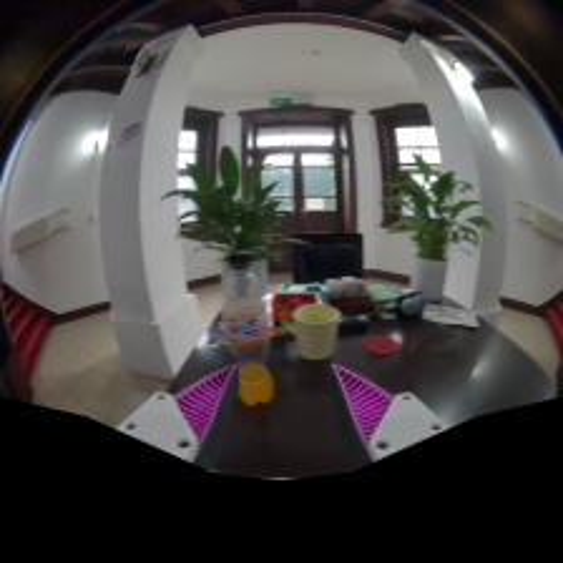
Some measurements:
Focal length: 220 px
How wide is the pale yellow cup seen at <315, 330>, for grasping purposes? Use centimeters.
8.1 centimeters.
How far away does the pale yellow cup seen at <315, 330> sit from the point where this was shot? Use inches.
16.3 inches.
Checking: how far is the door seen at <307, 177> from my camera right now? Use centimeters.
330.4 centimeters.
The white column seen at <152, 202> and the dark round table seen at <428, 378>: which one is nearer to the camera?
The dark round table.
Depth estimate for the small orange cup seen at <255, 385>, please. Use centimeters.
32.6 centimeters.
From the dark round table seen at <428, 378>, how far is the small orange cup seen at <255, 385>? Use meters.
0.357 meters.
